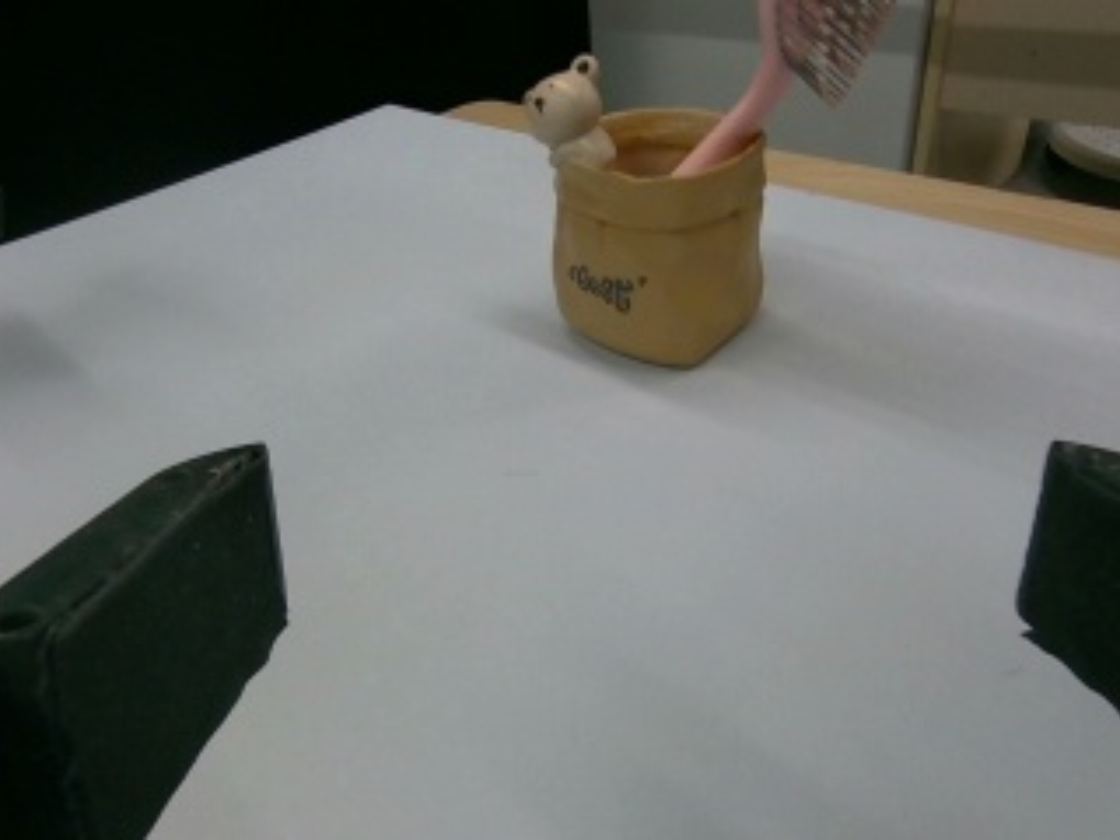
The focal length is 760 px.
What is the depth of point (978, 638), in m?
0.188
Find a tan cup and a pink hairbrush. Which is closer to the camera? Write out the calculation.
Tan cup: at (656, 257), depth ≈ 26.5 cm
Pink hairbrush: at (810, 40), depth ≈ 23.9 cm
Comparison: 23.9 < 26.5
Closer: pink hairbrush
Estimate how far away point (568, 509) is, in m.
0.243
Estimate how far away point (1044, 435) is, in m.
0.242
